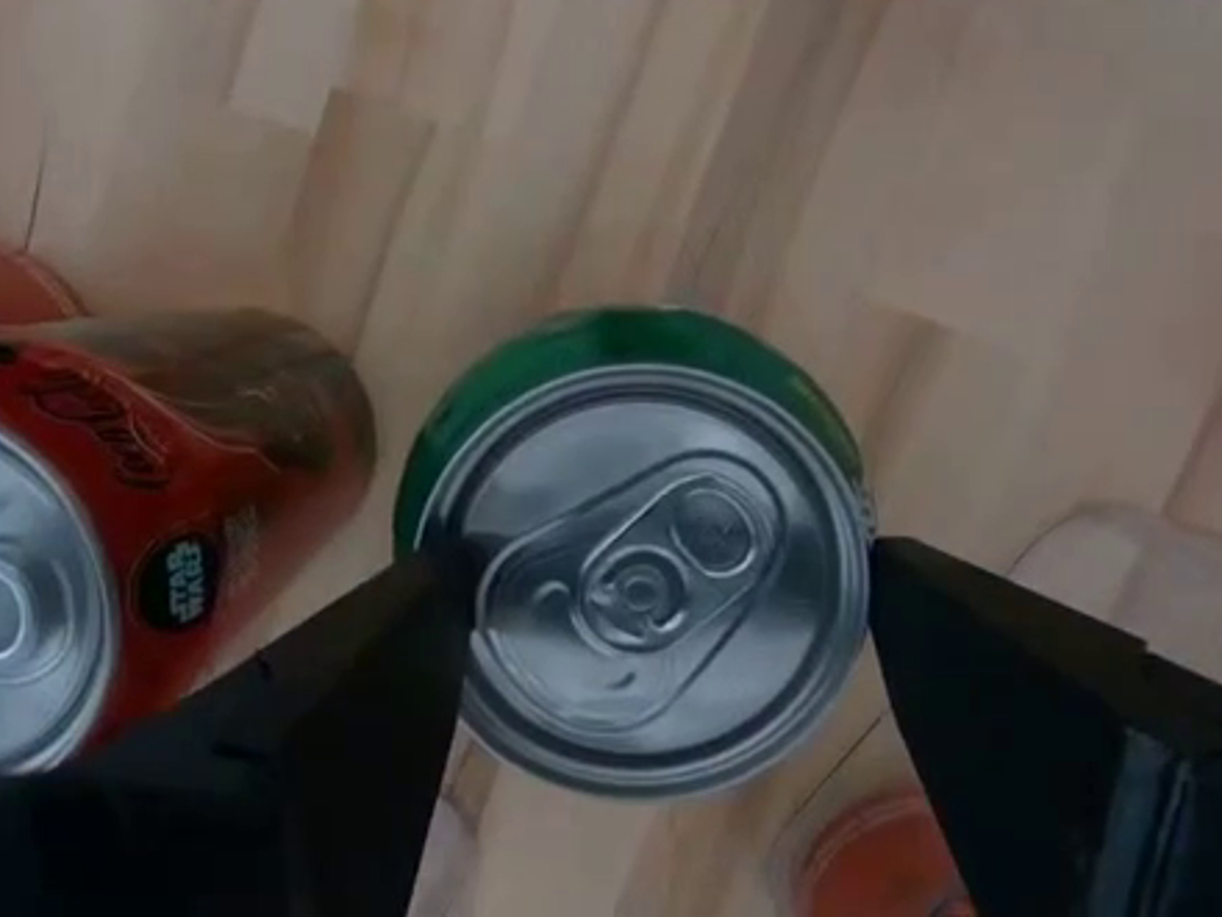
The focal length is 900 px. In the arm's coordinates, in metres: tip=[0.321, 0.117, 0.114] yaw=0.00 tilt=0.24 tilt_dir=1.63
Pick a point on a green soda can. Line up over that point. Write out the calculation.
Green soda can: pixel (637, 584)
Spot straight below the gripper: (659, 582)
Gap right in the image ≈ -0.003 m
Gap up in the image ≈ 0.000 m
Image right, in the arm's axes = (cos(yaw), sin(yaw)) = (cos(0.00), sin(0.00)) = (1.000, 0.000)
Image up, in the arm's axes = (-sin(yaw), cos(yaw)) = (0.000, 1.000)
Move = gap right × image right + gap up × image up = -0.003 × (1.000, 0.000) + 0.000 × (0.000, 1.000) = (-0.003, 0.000) m
Target = tip + move = (0.321, 0.117) + (-0.003, 0.000) = (0.318, 0.117) m
Distance to move = √((-0.003)² + 0.000²) = 0.003 m
Lined up before moving (within 0.02 m)? 0.003 < 0.02, so yes
